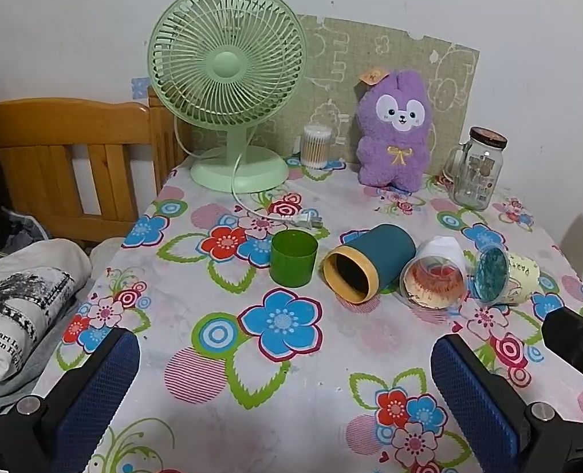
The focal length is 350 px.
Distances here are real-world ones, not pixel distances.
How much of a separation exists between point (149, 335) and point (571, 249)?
1099 mm

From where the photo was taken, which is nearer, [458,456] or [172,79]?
[458,456]

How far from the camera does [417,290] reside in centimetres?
39.8

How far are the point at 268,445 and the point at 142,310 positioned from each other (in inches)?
7.64

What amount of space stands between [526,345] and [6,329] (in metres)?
0.667

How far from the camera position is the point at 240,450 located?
237mm

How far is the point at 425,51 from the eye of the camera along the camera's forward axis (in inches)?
22.65

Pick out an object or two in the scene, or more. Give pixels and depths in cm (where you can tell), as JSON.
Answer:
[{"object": "wooden headboard", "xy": [68, 158], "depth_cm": 69.8}, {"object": "pale yellow printed cup", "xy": [506, 278], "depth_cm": 35.3}, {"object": "glass jar", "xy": [477, 169]}, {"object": "cotton swab jar", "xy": [315, 146], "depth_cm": 64.9}, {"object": "green cup", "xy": [292, 258], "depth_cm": 37.3}, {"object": "green fan", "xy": [228, 83], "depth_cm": 42.7}]

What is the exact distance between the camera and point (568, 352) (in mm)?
103

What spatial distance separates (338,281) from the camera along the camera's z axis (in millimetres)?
399

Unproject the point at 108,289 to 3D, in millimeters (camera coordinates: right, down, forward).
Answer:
(-208, 62, 360)

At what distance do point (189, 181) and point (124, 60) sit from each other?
30.5 cm

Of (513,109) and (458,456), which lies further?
(513,109)

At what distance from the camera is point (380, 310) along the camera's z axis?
1.238 ft

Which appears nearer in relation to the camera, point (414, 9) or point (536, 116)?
point (414, 9)

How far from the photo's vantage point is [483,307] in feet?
1.274

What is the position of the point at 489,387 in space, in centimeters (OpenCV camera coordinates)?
(5.3, 4.0, 7.7)

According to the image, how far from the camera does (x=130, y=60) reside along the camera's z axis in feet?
1.943
